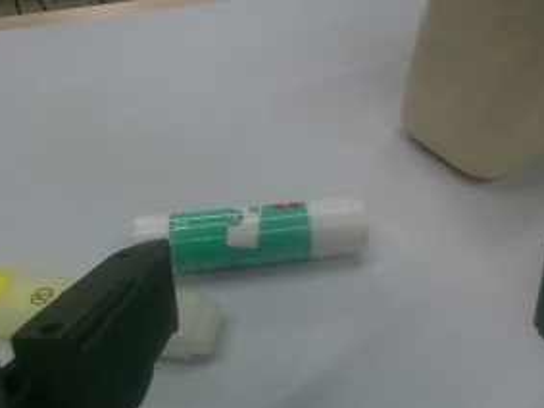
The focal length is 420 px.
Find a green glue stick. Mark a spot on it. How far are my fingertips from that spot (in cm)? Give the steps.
Where the fingertips would meet: at (351, 258), depth ≈ 11.4 cm
Green glue stick: at (256, 235), depth ≈ 17.1 cm
Ahead = object depth − fingertip depth = 17.1 − 11.4 = 5.7 cm
Right of the fingertips ≈ -3.4 cm
Down from the fingertips ≈ -0.6 cm
Total distance = √(ahead² + right² + down²) = √(5.7² + (-3.4)² + (-0.6)²) = 6.7 cm
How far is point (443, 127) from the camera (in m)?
0.23
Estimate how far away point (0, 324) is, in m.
0.15
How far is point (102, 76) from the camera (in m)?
0.30
